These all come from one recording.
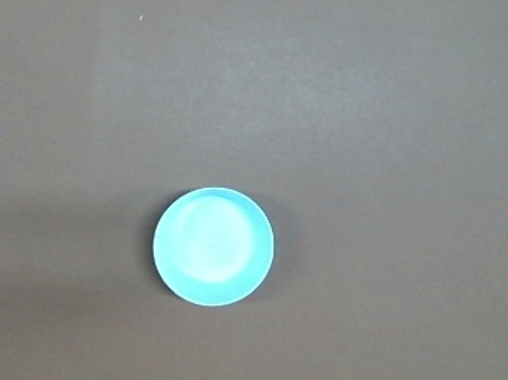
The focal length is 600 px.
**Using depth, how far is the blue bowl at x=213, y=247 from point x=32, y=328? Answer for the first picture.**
A string stretched from the blue bowl at x=213, y=247 to point x=32, y=328 would measure 8.5 inches.

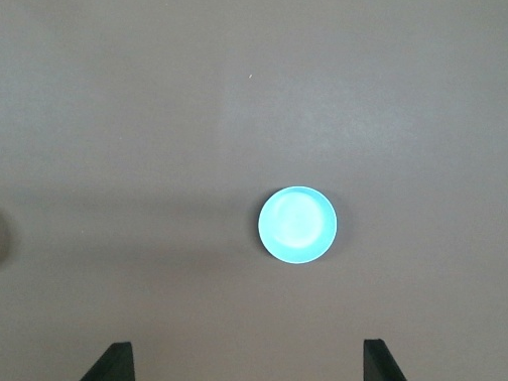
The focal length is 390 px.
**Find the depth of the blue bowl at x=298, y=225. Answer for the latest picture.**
The camera's distance to the blue bowl at x=298, y=225 comes out to 24.4 inches.

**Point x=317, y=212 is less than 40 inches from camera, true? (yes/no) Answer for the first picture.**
yes

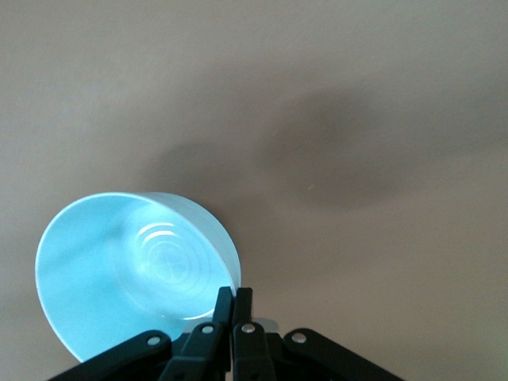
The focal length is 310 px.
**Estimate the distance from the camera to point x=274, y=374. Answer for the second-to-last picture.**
The depth of point x=274, y=374 is 26.1 inches.

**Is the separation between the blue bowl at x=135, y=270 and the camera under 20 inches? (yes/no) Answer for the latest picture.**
yes

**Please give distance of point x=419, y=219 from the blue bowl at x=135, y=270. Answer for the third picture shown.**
The distance from point x=419, y=219 to the blue bowl at x=135, y=270 is 10.3 inches.

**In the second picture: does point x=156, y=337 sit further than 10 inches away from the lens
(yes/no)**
yes

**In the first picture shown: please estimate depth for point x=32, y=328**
Point x=32, y=328 lies at roughly 24.5 inches from the camera.

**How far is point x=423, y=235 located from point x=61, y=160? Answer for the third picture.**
Point x=423, y=235 and point x=61, y=160 sit about 15.5 inches from each other.

